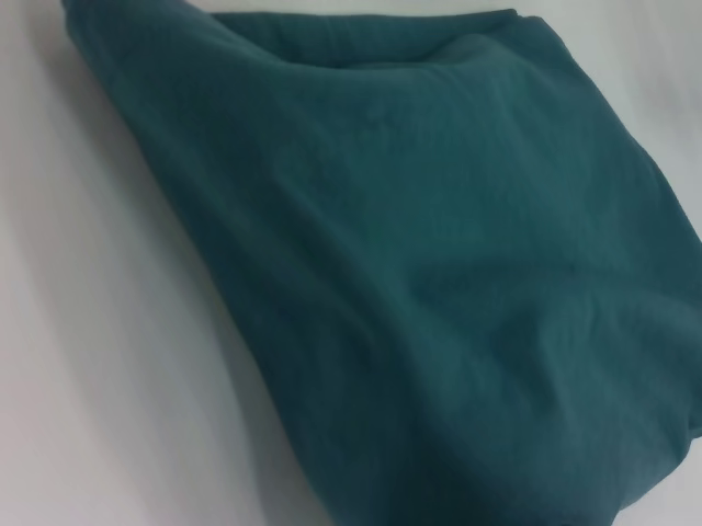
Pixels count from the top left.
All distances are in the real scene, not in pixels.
What's the distance between the spot at pixel 580,38 and the spot at pixel 38,433?
It's about 36.9 centimeters.
Between the spot at pixel 74,472 and the spot at pixel 580,38, which is further from where the shot was taken?
The spot at pixel 580,38 sits farther back.
Say the depth of the spot at pixel 103,119.
19.7 centimeters.
What's the depth to the spot at pixel 38,433?
I'd say 16.5 centimeters.
Camera distance of the spot at pixel 35,178?
It's roughly 18.1 centimeters from the lens.
how far away is the spot at pixel 671,488 from the camera in this shot
Close to 33.4 centimeters.
